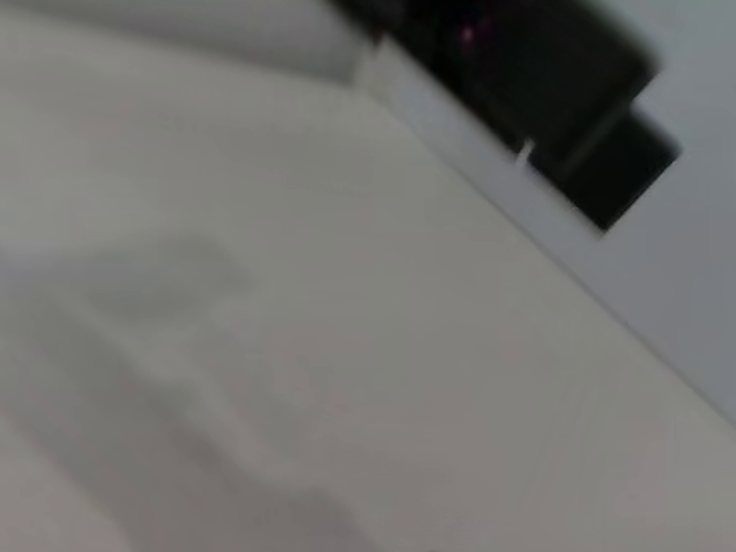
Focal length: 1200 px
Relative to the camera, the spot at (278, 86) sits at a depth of 63 cm.
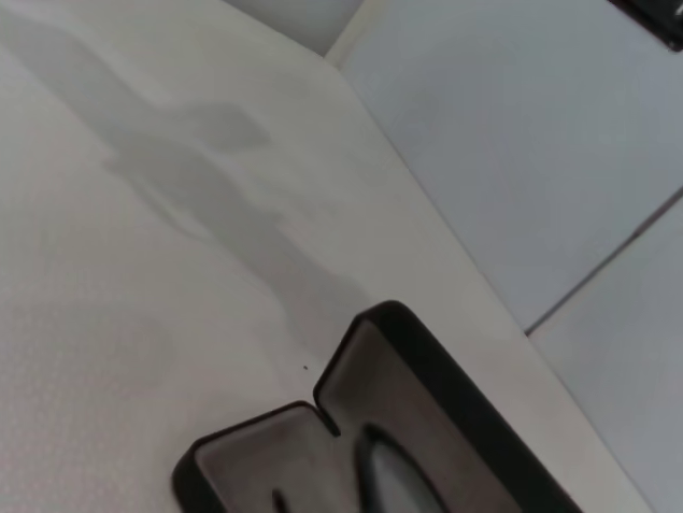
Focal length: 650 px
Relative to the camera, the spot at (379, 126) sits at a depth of 60 cm.
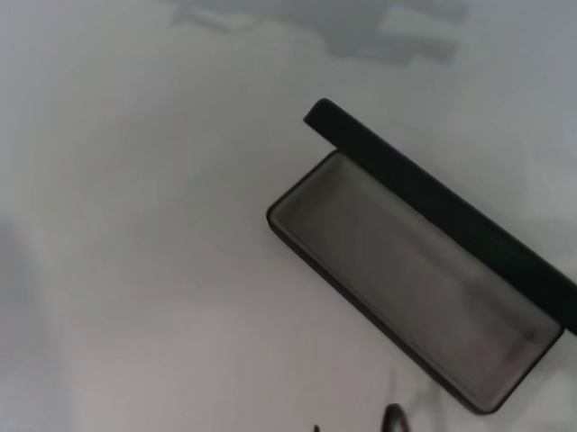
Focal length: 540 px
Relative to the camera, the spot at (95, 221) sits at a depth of 32 cm.
